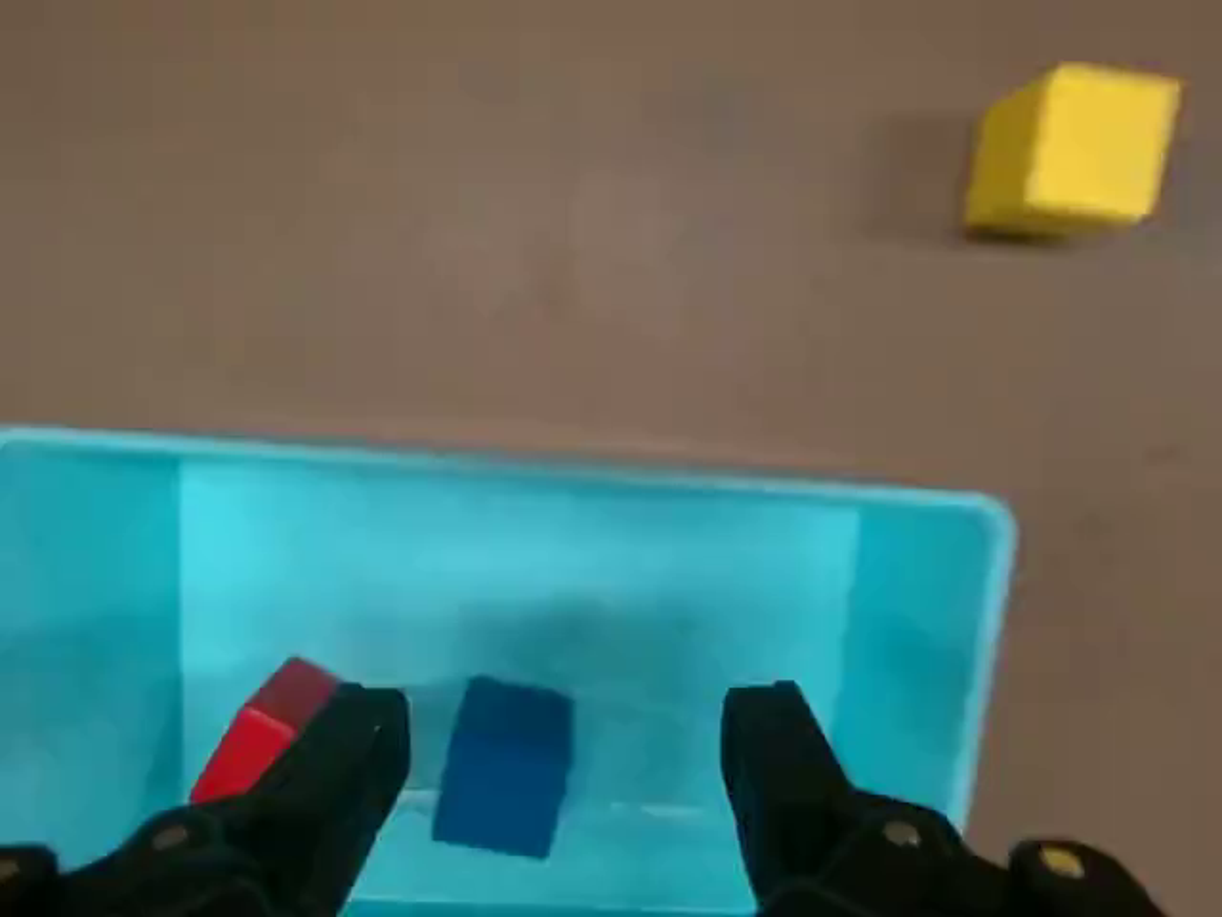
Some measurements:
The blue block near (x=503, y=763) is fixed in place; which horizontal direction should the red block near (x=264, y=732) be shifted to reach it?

right

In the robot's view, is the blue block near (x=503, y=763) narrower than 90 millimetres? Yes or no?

yes

